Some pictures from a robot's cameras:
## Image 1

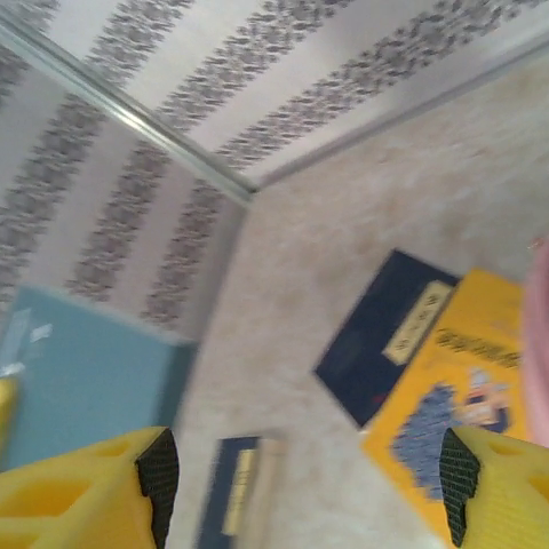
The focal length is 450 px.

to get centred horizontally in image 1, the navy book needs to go left.
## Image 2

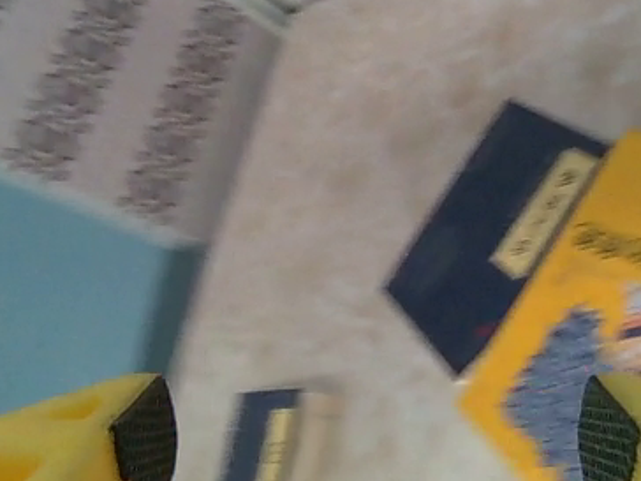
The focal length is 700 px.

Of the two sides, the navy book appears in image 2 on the right.
